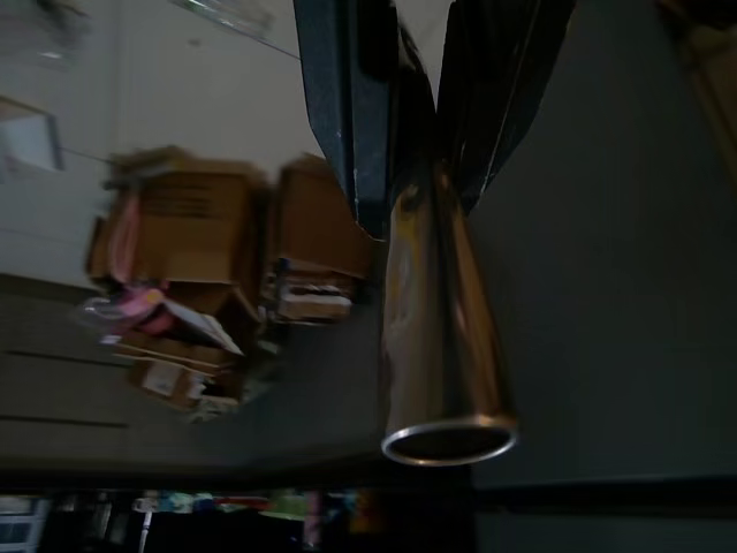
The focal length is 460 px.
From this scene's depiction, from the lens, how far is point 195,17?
875mm

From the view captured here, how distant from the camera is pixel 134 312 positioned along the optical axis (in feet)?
3.581

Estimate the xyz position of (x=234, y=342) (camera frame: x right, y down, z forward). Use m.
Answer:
(-0.364, 0.146, 1.234)

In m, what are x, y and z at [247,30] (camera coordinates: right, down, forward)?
(-0.241, -0.507, 0.893)

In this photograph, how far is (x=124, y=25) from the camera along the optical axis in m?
0.889

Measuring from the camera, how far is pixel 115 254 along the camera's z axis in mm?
1103

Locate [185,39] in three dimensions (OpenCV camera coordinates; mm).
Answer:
(-369, -500, 912)

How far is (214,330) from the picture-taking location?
1.200m

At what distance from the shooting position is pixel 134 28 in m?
0.891

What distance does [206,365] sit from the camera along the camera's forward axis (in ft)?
4.113

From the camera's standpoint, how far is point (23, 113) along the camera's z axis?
3.448 ft

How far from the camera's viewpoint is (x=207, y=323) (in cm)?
118.5
